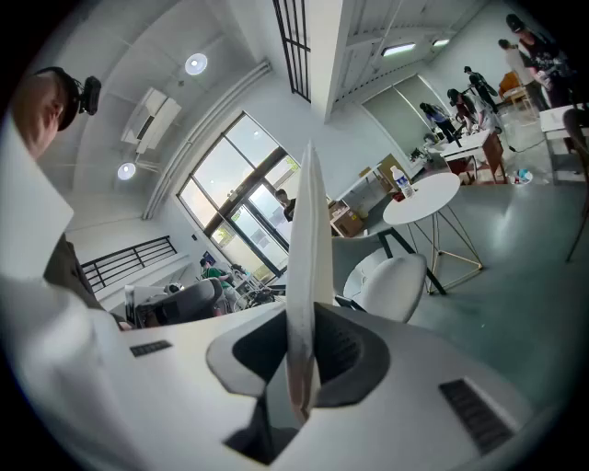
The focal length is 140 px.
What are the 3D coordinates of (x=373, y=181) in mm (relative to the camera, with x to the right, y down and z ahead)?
(1809, -1296, 2975)

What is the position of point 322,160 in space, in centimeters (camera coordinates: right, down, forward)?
(61.1, -184.3, 313.6)

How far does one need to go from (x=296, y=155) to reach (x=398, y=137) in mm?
2776

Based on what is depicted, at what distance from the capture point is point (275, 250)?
4007 millimetres

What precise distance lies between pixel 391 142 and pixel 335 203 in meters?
2.340

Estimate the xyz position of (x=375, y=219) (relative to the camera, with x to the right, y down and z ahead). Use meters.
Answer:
(1.590, -0.332, 2.600)

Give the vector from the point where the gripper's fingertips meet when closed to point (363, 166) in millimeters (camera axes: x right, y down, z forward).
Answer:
(1652, -1783, 2945)

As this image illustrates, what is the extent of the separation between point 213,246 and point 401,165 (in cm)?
587.8

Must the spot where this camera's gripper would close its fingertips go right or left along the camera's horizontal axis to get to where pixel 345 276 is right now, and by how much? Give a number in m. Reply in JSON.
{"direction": "right", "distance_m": 0.310}

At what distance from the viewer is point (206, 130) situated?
9.903 feet

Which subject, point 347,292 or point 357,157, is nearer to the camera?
point 347,292

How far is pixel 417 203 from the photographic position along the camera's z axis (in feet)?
1.934

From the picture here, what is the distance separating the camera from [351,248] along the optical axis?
0.855 meters

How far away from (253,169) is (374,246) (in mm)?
3784

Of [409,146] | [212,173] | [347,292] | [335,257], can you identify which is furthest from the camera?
[212,173]

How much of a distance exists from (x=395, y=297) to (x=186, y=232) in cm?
515.9

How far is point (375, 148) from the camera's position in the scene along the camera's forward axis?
114.82 inches

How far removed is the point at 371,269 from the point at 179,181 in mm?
5535

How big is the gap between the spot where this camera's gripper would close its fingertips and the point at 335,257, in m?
0.786

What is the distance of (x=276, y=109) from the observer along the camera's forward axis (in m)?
2.873

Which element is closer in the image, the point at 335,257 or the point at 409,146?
the point at 335,257

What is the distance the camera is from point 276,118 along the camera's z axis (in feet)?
9.667

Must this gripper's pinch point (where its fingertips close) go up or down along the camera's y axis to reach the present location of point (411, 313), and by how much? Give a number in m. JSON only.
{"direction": "down", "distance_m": 0.266}

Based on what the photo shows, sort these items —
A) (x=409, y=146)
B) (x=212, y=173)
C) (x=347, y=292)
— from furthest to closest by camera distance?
(x=212, y=173), (x=409, y=146), (x=347, y=292)

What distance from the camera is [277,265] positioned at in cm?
409.0

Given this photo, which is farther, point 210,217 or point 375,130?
point 210,217

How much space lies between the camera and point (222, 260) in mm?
3892
